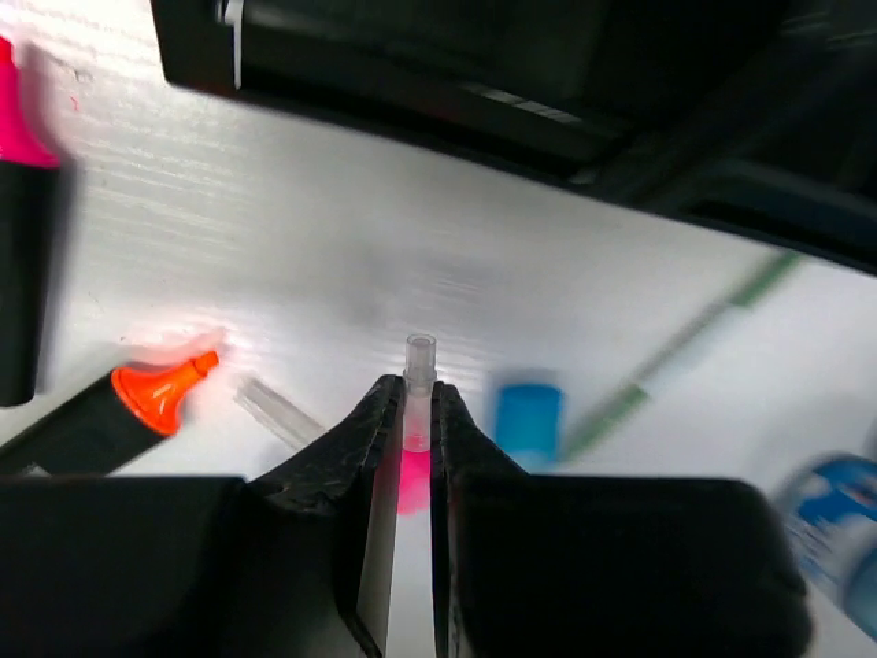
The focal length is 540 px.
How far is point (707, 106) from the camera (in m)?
0.115
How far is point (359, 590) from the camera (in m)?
0.082
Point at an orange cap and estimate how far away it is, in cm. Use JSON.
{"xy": [154, 396], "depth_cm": 16.1}
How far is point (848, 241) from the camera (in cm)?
17.1
